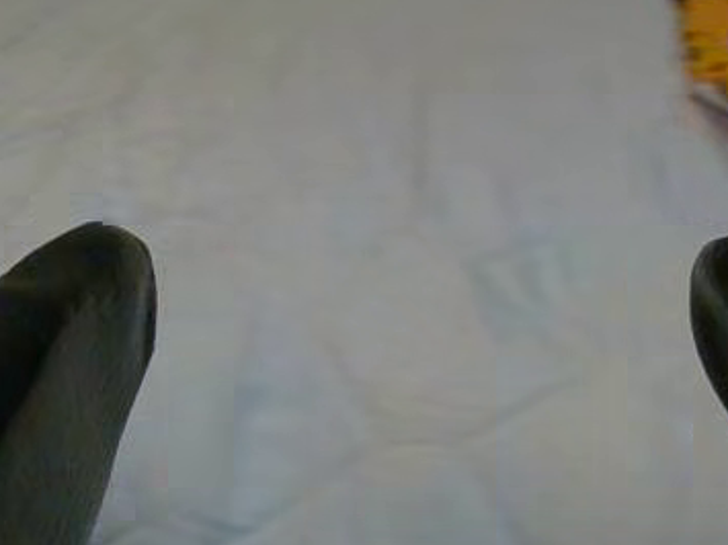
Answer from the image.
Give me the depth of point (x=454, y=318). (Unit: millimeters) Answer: 452 millimeters
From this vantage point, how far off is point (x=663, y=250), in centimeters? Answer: 49.7 centimeters
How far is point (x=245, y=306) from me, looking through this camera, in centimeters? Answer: 46.5 centimeters
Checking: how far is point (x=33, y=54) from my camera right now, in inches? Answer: 30.8 inches
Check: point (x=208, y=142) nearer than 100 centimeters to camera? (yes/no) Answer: yes
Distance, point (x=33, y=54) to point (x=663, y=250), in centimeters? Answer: 60.9 centimeters
